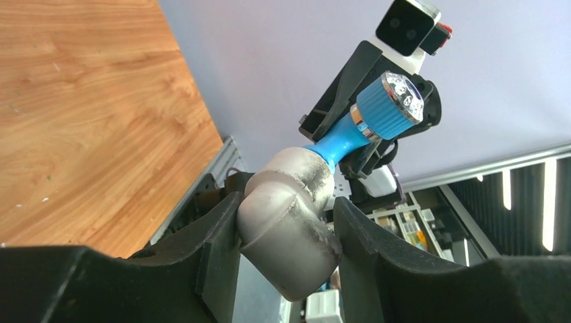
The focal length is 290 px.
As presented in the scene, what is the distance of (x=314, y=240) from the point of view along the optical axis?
0.383 feet

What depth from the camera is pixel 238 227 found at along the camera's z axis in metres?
0.12

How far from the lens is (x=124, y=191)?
43.0 cm

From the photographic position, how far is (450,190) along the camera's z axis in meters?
4.89

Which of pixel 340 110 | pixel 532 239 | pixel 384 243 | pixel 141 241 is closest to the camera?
pixel 384 243

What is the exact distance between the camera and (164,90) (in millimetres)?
595

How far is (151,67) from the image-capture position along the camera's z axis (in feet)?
1.88

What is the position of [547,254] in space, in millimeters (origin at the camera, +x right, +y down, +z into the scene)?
(2817, 982, 3145)

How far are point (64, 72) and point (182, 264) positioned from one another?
44.7 centimetres

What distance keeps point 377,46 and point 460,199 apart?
5.24 meters

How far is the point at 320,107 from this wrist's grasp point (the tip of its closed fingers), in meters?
0.14

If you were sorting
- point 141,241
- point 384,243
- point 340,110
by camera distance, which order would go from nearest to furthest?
point 384,243, point 340,110, point 141,241

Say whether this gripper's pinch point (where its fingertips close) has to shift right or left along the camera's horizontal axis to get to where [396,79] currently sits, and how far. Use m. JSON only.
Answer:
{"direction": "right", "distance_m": 0.062}

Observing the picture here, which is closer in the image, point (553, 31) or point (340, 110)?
point (340, 110)

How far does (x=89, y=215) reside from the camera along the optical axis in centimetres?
36.5

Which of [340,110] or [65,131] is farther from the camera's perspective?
[65,131]

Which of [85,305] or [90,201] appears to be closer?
[85,305]

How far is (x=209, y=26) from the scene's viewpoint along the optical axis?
73.0 cm

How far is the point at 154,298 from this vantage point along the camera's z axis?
0.05 meters

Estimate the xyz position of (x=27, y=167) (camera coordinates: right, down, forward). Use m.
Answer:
(-0.285, 0.003, 0.310)

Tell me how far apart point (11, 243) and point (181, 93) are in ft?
1.46

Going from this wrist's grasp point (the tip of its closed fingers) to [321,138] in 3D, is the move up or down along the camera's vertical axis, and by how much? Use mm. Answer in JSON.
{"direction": "up", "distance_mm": 35}

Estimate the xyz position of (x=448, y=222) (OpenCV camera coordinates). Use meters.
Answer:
(2.491, 0.918, 4.565)

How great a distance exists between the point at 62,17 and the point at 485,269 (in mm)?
545

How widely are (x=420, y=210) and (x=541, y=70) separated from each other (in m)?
4.40

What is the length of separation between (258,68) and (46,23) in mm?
463

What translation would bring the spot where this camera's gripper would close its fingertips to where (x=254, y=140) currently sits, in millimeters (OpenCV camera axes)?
(-106, -88, 717)
